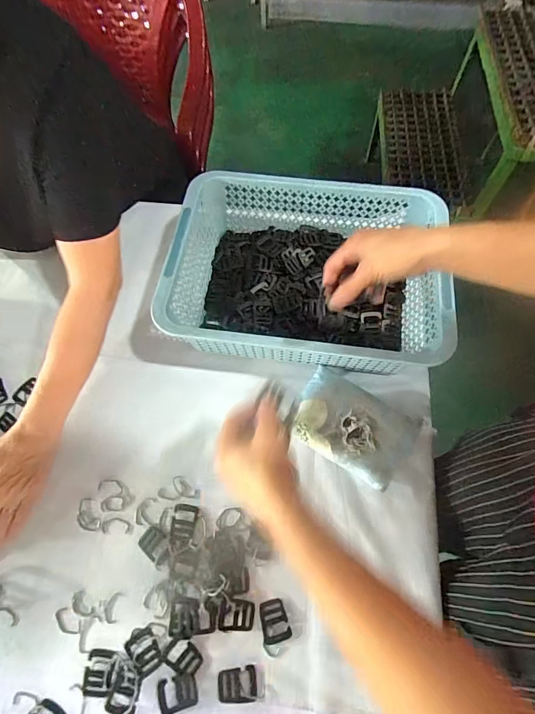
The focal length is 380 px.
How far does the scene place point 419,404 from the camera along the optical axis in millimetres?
563

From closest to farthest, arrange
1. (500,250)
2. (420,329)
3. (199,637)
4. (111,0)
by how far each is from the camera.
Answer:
1. (500,250)
2. (199,637)
3. (420,329)
4. (111,0)

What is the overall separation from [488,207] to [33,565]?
4.529 ft

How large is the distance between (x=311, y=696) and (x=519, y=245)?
509mm

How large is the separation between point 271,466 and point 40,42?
83.3cm

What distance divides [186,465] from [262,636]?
0.223 meters

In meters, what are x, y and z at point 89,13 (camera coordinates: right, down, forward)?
(-0.424, -0.818, 0.916)

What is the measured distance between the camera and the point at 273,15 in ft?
7.334

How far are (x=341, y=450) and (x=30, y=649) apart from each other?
0.435m

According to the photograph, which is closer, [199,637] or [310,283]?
[199,637]

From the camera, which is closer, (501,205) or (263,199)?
(263,199)

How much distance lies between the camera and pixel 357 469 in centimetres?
50.4

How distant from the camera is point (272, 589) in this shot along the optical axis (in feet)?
1.538

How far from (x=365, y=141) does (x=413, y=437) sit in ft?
5.987

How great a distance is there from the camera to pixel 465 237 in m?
0.343

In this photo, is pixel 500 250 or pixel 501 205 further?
pixel 501 205

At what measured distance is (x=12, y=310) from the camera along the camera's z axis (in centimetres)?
64.7

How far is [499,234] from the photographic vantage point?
0.335m

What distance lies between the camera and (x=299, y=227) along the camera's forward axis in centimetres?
66.5

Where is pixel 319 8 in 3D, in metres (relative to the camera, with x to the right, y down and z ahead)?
(0.301, -1.997, 2.202)

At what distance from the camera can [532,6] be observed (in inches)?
58.56

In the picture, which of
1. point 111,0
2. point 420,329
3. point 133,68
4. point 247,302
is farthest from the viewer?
point 133,68

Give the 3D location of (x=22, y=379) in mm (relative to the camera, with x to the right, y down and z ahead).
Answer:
(-380, 34, 595)
